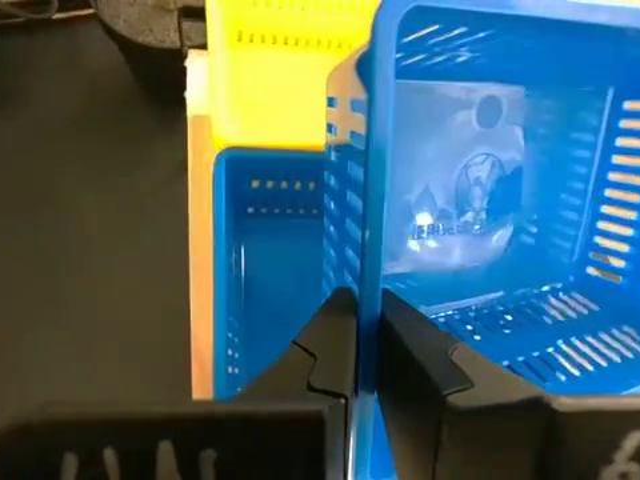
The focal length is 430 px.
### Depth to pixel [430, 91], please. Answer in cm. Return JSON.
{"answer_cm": 17.0}

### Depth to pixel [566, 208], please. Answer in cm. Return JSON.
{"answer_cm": 20.5}

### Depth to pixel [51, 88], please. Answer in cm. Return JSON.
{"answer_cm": 42.8}

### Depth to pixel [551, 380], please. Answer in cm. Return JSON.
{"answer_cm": 16.0}

